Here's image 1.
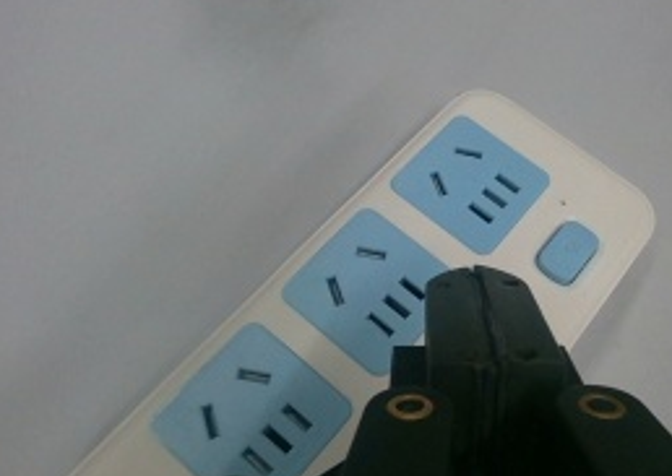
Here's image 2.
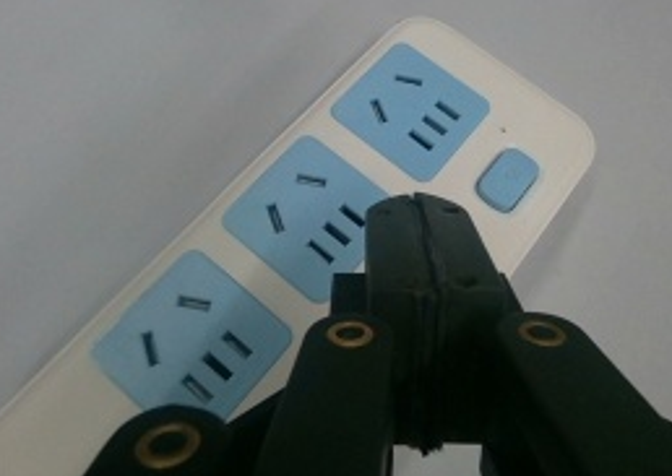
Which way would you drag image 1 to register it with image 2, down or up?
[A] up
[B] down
A
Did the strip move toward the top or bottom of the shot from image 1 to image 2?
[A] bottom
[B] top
B
